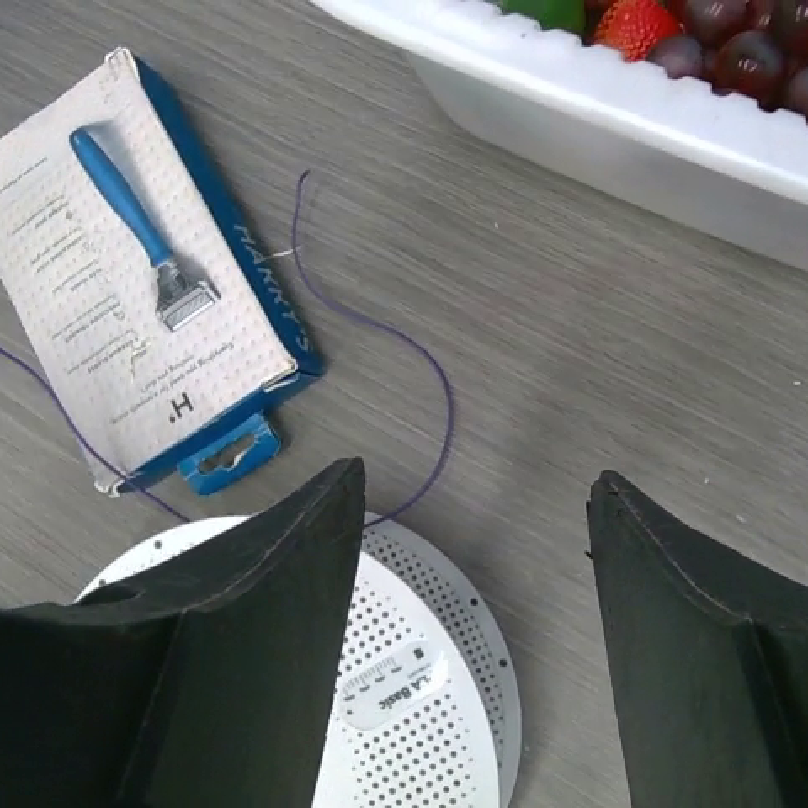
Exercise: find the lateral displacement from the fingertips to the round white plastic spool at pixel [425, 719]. 1.9 centimetres to the left
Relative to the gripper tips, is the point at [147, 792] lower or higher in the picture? lower
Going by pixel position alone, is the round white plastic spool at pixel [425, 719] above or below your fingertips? below
